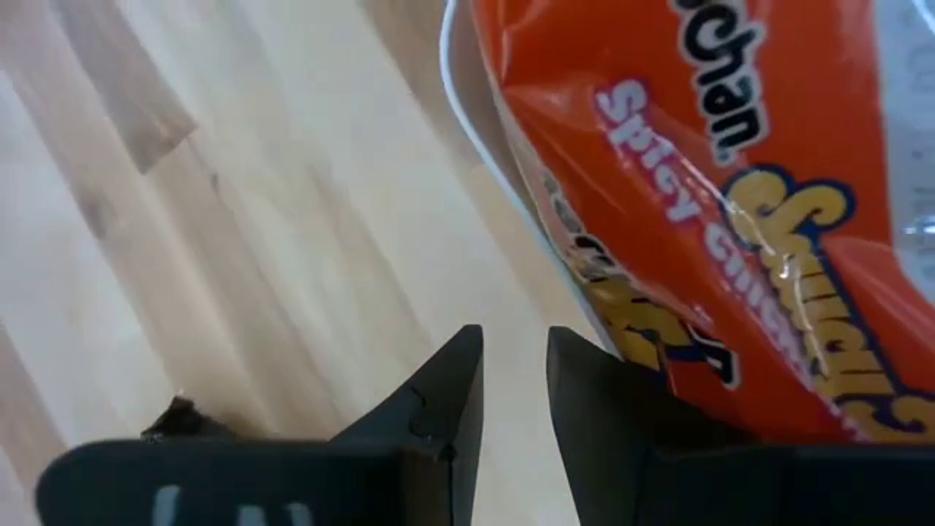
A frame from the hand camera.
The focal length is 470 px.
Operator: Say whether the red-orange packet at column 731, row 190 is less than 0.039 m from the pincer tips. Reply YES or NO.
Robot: NO
